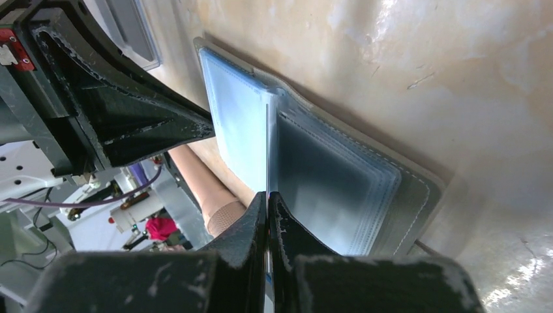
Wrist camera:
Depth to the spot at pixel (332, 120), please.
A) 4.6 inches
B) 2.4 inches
A) 4.6 inches
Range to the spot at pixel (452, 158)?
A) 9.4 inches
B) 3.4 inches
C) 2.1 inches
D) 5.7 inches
B) 3.4 inches
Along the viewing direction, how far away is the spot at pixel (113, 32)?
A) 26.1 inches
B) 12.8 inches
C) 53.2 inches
B) 12.8 inches
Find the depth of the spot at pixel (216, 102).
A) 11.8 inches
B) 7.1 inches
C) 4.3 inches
B) 7.1 inches
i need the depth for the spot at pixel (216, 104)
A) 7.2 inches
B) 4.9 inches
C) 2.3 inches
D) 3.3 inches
A) 7.2 inches
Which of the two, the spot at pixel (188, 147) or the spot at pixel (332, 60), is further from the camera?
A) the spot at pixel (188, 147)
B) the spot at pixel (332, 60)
A) the spot at pixel (188, 147)
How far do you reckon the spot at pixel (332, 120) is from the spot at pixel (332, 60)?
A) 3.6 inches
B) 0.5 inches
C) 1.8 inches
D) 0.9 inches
D) 0.9 inches
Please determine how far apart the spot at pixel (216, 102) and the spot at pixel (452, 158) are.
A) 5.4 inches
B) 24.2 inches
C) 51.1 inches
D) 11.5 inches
A) 5.4 inches
